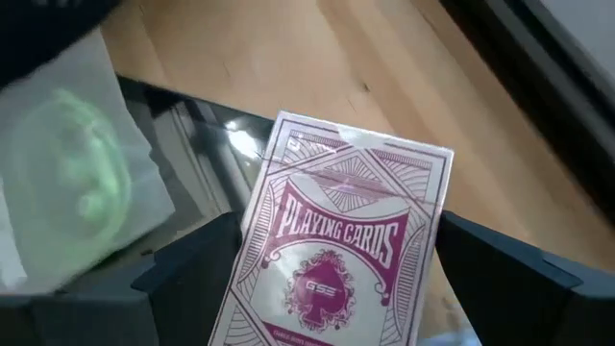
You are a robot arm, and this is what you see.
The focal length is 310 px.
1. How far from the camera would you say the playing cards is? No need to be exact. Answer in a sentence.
It's about 10cm away.
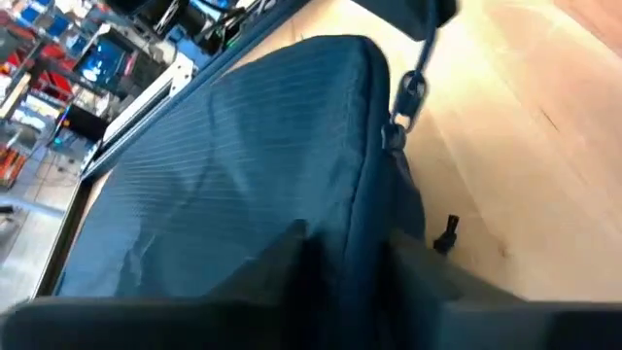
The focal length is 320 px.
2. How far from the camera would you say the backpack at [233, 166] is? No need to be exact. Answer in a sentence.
It's about 20cm away.
